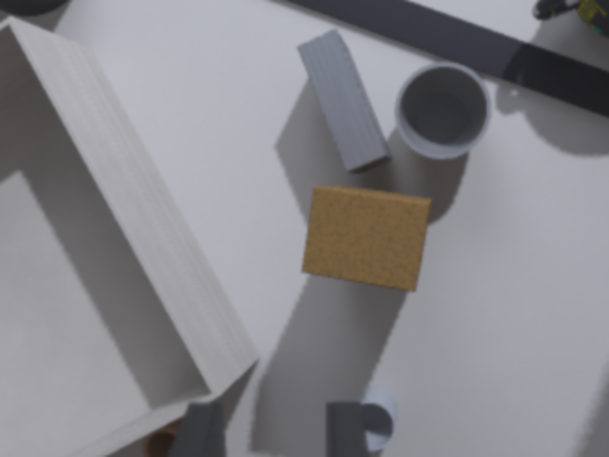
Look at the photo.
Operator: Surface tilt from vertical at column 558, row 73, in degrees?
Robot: Roughly 90 degrees.
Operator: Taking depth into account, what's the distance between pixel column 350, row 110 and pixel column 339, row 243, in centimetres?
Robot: Roughly 11.1 cm.
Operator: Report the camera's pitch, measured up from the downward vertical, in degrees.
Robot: Roughly 12 degrees.
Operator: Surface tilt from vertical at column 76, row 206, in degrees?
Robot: Roughly 90 degrees.
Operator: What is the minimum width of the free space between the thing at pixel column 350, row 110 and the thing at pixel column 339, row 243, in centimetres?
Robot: Roughly 0.9 cm.
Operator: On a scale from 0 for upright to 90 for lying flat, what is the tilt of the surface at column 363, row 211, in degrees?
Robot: Roughly 90 degrees.
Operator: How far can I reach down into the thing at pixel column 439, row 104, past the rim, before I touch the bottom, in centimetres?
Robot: Roughly 4.7 cm.
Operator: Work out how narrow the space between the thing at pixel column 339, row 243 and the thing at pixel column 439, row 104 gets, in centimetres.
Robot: Roughly 2.6 cm.
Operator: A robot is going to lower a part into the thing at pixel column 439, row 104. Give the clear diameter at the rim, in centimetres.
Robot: Roughly 5.4 cm.
